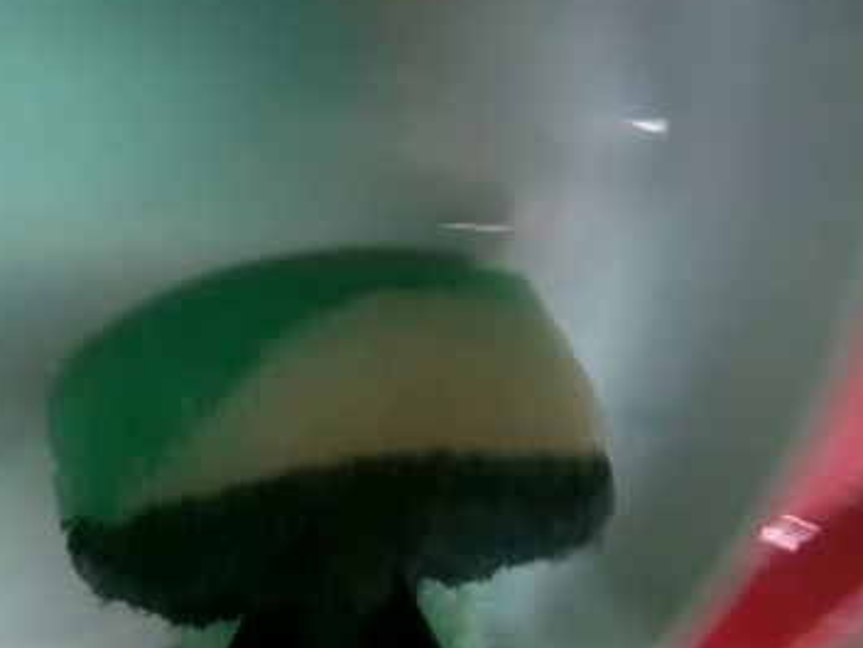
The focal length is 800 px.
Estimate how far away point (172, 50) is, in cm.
6.8
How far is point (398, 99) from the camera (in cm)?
7.9
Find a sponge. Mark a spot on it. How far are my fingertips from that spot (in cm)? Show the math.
Where the fingertips would meet: at (332, 612), depth ~ 9.5 cm
Sponge: at (329, 435), depth ~ 8.2 cm
Forward = object depth - fingertip depth = 8.2 - 9.5 = -1.3 cm
Right of the fingertips ~ 0.0 cm
Down from the fingertips ~ -2.3 cm
Distance = sqrt(forward**2 + right**2 + down**2) = sqrt((-1.3)**2 + 0.0**2 + (-2.3)**2) = 2.6 cm
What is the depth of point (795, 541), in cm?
17.0
